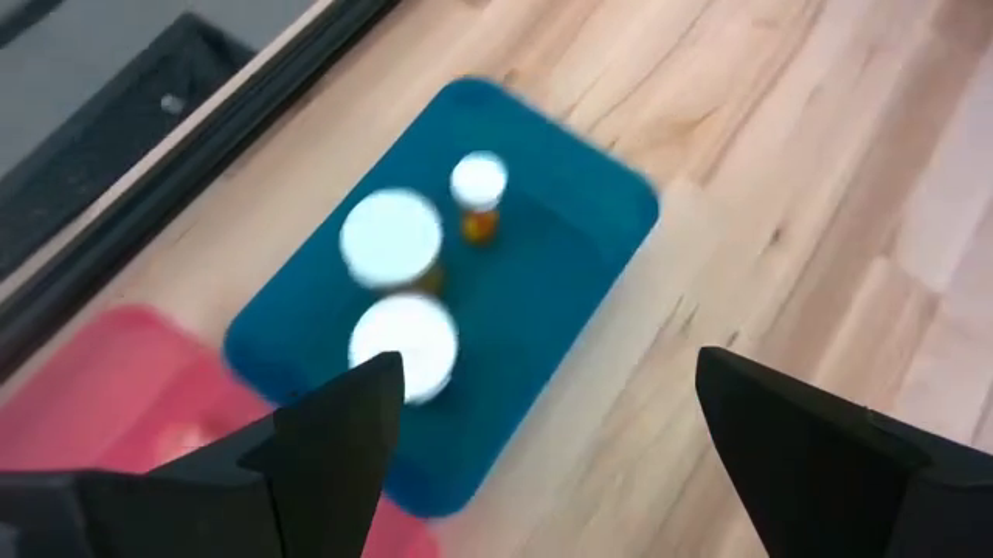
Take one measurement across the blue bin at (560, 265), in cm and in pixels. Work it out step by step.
Actual size ≈ 14.5 cm
Edge pixels: (345, 200), (554, 368)
Size in the image = √((554 - 345)² + (368 - 200)²) = 268 px
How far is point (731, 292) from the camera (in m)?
0.30
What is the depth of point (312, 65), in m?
0.33
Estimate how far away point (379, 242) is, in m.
0.23
